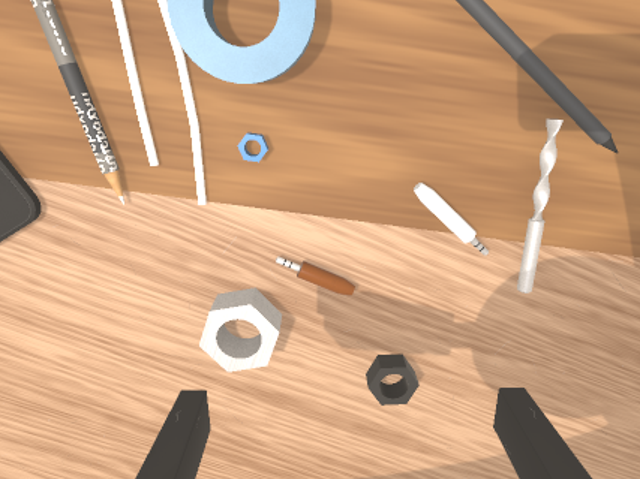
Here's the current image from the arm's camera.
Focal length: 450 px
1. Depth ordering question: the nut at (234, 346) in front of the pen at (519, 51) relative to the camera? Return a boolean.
false
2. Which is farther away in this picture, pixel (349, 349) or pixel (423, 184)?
pixel (349, 349)
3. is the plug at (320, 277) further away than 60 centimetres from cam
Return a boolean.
false
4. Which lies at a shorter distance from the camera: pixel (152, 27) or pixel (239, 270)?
pixel (152, 27)
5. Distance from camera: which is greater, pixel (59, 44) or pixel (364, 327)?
pixel (364, 327)
